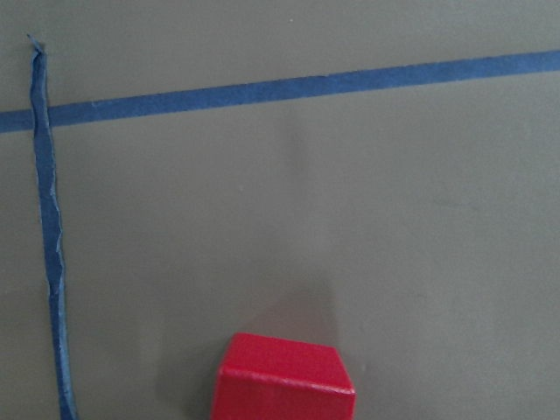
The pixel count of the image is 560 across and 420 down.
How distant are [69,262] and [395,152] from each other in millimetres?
166

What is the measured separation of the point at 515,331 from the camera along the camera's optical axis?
0.195 m

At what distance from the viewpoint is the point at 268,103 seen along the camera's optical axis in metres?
0.198

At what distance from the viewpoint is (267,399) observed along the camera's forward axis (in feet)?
0.467

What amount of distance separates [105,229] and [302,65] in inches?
4.90

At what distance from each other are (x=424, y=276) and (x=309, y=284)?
0.056m

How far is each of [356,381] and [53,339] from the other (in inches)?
5.77

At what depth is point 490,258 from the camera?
7.72 inches

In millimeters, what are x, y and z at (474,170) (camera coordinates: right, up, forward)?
(94, 20, 197)

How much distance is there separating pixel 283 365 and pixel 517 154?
0.490 feet

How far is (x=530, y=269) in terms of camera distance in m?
0.196

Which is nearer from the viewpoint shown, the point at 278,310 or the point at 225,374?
the point at 225,374

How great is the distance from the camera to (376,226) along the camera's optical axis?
19.6cm

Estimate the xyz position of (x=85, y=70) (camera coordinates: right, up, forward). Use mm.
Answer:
(-95, 69, 199)

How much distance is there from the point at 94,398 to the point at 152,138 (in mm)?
128

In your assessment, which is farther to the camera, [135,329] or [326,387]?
[135,329]

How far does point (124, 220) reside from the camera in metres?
0.197

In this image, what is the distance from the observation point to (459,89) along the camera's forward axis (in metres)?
0.198

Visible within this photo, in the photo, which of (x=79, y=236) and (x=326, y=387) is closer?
(x=326, y=387)

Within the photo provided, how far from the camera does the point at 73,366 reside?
7.67 inches

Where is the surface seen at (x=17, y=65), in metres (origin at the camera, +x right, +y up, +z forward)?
(-0.129, 0.072, 0.199)
